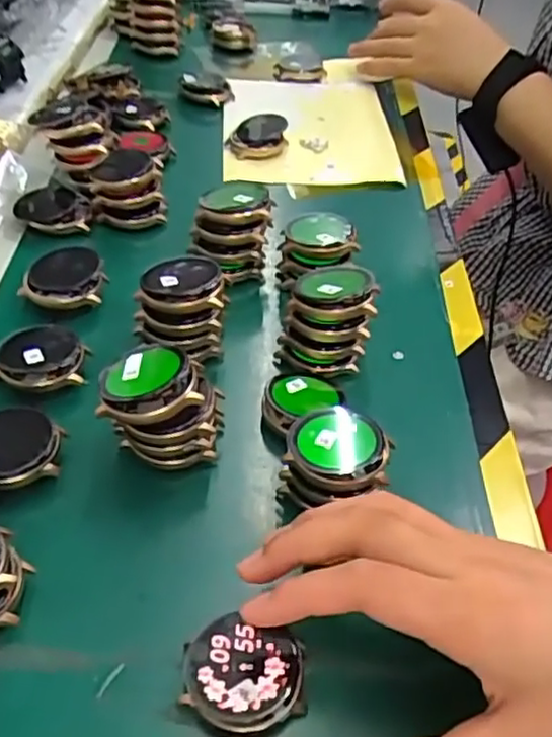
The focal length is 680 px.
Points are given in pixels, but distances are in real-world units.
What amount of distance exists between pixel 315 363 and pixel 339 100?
36.8cm

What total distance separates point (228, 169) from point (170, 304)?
248 mm

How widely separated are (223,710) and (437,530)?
0.337 feet

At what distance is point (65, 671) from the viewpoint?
0.870ft

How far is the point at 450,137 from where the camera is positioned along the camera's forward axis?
233.5 centimetres

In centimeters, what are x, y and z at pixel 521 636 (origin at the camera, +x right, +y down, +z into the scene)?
(8.0, 8.8, 21.9)

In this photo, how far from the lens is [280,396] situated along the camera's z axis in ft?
1.161

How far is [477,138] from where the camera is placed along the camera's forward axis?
62.9 cm

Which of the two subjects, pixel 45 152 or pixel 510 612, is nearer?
pixel 510 612

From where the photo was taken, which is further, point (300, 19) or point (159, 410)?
point (300, 19)

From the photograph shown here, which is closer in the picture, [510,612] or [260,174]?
[510,612]

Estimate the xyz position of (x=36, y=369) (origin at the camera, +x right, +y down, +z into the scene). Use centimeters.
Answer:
(-12.2, 0.1, 34.9)

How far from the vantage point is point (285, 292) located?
0.441 m

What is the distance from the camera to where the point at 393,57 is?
0.656m

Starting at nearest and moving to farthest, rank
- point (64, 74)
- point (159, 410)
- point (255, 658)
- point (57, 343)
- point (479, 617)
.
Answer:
point (479, 617) → point (255, 658) → point (159, 410) → point (57, 343) → point (64, 74)

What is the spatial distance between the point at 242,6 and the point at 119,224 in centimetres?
47.2

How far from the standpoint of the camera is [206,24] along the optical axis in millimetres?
759

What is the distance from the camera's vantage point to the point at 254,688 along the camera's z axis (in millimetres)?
249

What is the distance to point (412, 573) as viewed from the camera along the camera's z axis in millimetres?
235

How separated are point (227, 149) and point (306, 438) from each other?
13.35 inches

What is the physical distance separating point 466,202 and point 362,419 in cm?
61.8

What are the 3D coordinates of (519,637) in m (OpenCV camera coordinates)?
(0.080, 0.088, 0.218)

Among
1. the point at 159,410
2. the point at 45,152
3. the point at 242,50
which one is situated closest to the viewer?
the point at 159,410
